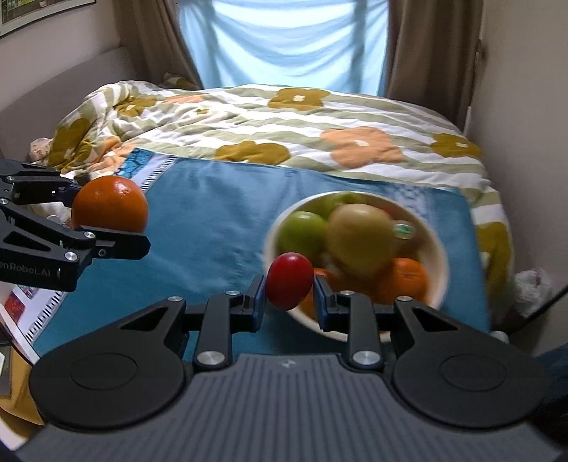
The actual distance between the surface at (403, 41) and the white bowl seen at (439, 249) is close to 50.9in.
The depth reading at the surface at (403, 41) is 41.0in.
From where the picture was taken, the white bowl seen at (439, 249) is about 10.6in away.
